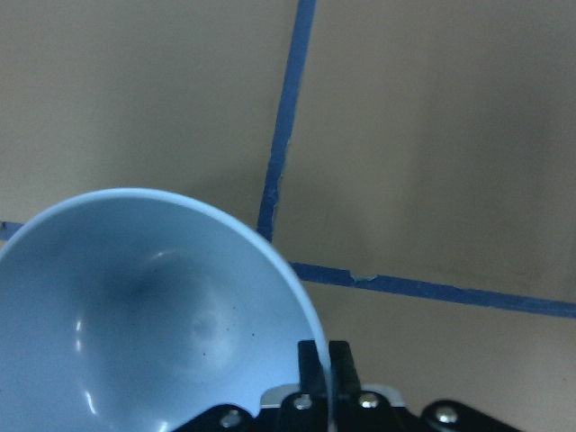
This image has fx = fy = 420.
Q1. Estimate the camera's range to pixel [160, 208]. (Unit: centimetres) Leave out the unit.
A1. 17.9

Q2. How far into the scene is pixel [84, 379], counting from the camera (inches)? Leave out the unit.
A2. 7.5

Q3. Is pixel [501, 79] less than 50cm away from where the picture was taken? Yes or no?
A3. Yes

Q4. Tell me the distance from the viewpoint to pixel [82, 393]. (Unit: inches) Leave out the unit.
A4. 7.4

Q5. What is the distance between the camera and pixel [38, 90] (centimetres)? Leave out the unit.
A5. 22.0

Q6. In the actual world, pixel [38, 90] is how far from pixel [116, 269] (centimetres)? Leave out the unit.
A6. 10.6

